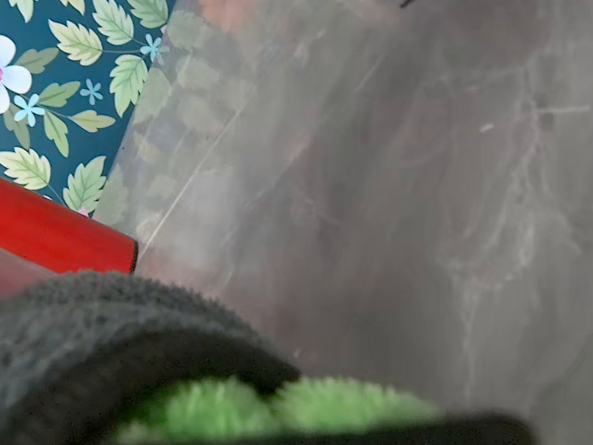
distance camera to the spot at (502,204) ... 15.8cm.
the spot at (427,258) camera range ... 17.0cm.
camera range to the spot at (114,235) ... 39.8cm.
measured depth of the spot at (363,396) ... 6.9cm.
camera depth of the spot at (356,40) ... 25.7cm.
